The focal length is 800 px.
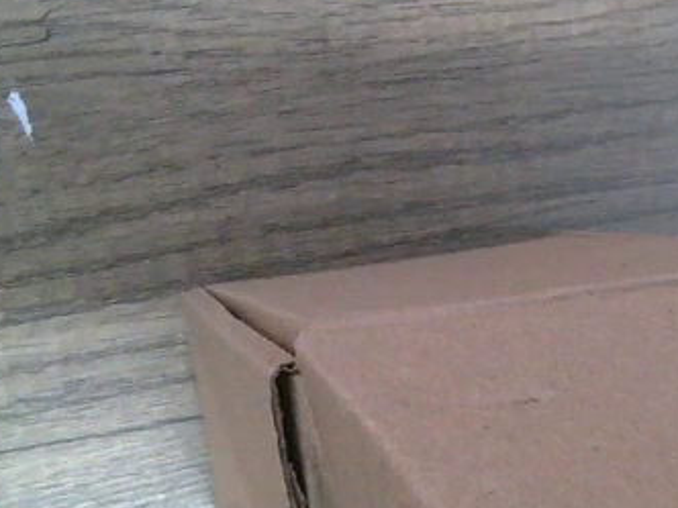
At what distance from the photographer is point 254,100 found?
219mm

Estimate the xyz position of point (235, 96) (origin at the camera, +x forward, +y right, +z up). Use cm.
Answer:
(21.8, -2.7, 4.1)

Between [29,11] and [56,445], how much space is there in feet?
0.35

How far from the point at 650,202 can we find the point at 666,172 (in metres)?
0.01

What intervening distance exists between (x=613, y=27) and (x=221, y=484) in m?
0.18

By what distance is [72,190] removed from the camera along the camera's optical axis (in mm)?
206

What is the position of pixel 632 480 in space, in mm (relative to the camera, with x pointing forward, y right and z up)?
(76, 29, -22)

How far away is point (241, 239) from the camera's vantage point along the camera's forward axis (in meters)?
0.21

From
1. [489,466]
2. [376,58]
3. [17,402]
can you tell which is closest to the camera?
[489,466]

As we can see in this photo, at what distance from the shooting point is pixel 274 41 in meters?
0.22

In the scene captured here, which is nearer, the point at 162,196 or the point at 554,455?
the point at 554,455

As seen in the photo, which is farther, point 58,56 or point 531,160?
point 531,160

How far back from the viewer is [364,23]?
0.23 metres

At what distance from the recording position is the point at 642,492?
0.244 feet

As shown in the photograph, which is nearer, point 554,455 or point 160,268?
point 554,455

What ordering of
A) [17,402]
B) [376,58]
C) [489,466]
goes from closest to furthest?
1. [489,466]
2. [17,402]
3. [376,58]

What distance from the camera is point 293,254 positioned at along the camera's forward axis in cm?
21.8

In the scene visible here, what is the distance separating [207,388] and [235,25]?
9.6 centimetres

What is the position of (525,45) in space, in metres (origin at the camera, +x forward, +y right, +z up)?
(0.239, 0.056, 0.061)

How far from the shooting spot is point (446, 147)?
0.23 m

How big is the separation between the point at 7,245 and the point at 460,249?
0.12 meters

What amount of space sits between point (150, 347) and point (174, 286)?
0.056ft

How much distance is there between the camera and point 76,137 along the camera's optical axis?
20.7cm
